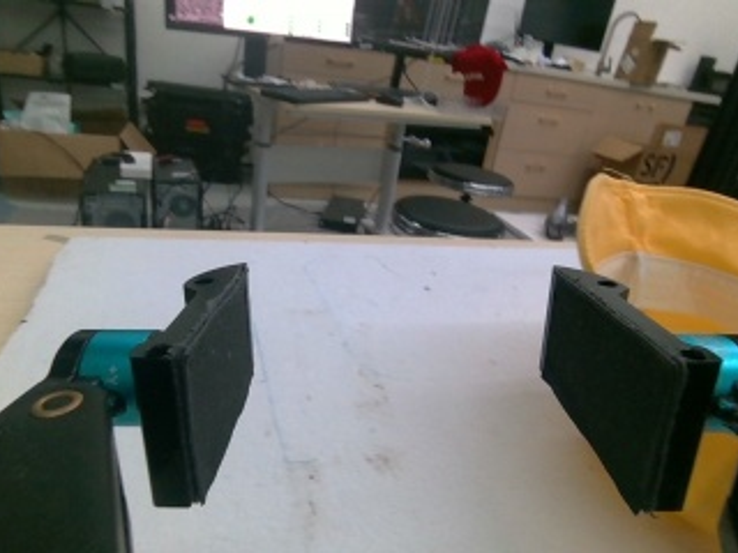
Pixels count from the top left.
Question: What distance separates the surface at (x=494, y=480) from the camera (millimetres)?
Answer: 231 mm.

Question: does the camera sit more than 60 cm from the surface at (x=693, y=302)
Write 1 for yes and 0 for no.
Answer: 0

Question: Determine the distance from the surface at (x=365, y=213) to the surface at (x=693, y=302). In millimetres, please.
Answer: 2296 mm.

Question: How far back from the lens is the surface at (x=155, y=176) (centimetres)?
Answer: 163.2 cm.

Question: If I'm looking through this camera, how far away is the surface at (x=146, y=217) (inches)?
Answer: 58.0 in.

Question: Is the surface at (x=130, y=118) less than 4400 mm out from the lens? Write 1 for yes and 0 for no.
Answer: 1

